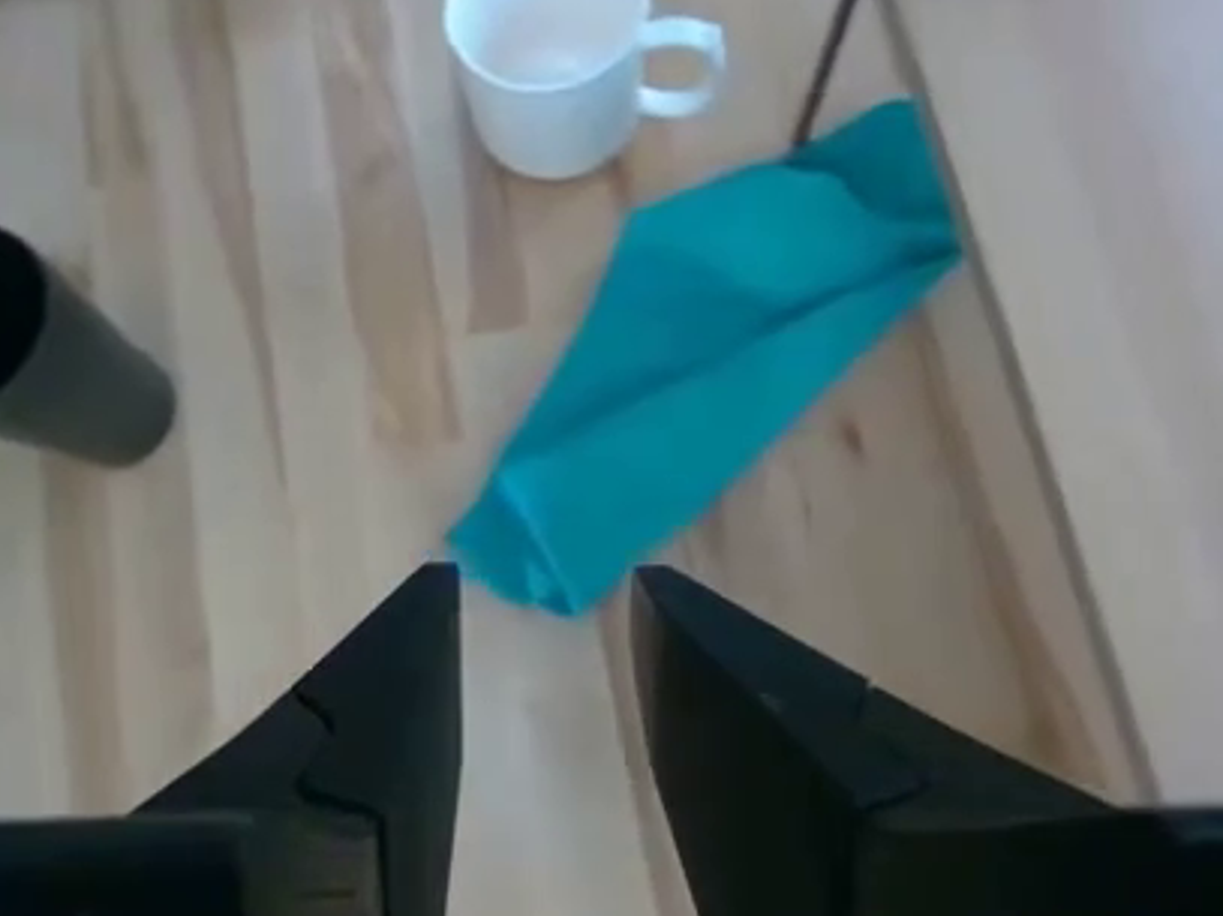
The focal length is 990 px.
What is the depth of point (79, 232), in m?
0.522
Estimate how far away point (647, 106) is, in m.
0.470
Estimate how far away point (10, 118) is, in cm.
54.8
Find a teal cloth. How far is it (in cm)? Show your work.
Pixel: (770, 265)
Endpoints: (612, 262), (780, 430)
Span in pixels = sqrt((780 - 612)^2 + (430 - 262)^2) = 238 px
Actual span: about 10.9 cm
Depth = focal length * actual span / span in pixels = 990 * 10.9 / 238 = 45.3 cm
